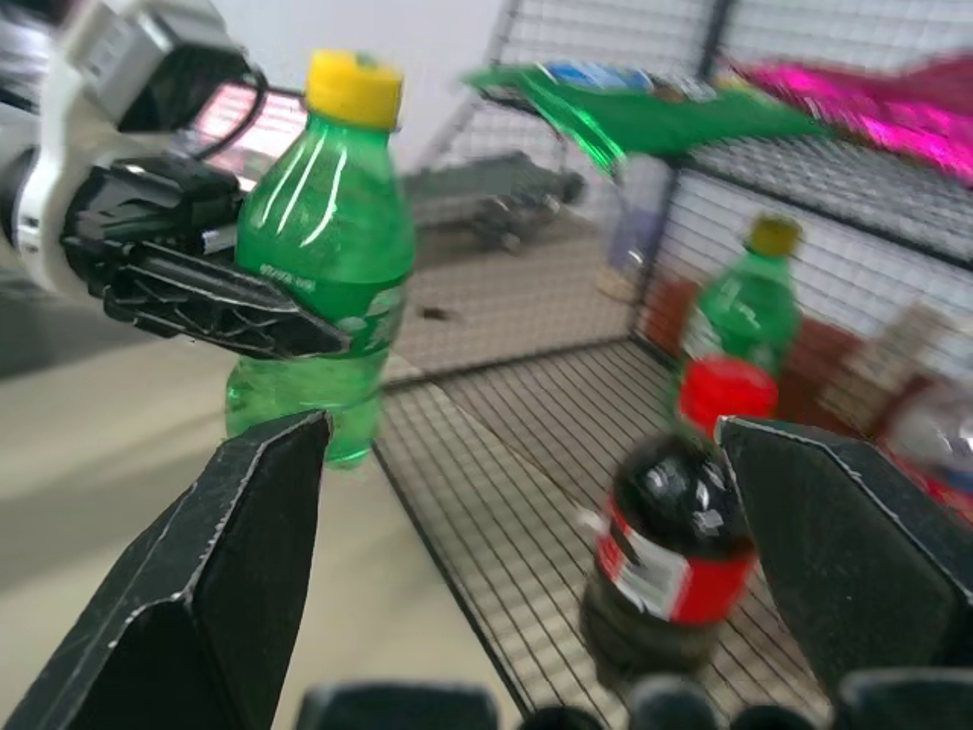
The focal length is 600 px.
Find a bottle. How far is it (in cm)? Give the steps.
Location: (326, 221)
Edges: (237, 237), (410, 272)
Apparent size = √((410 - 237)² + (272 - 237)²) = 177 px
Real size ≈ 6.0 cm
Depth = focal length × real size / apparent size = 600 × 6.0 / 177 = 20.3 cm
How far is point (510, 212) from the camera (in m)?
0.68
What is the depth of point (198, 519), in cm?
6.3
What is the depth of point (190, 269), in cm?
19.5
